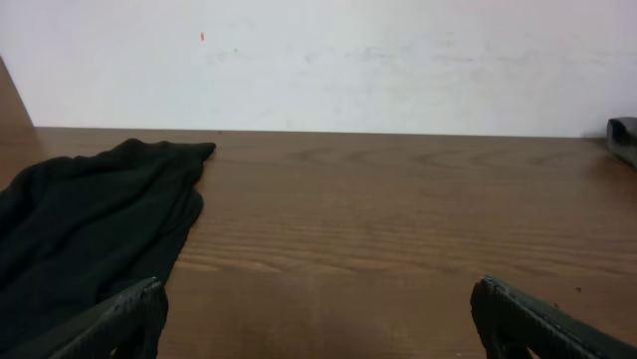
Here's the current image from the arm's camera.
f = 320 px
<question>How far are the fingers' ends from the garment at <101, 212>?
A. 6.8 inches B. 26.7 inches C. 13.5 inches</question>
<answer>C.</answer>
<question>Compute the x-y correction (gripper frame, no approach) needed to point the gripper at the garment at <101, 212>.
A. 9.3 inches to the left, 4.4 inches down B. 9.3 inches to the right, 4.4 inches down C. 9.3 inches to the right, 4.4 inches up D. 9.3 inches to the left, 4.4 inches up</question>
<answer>A.</answer>
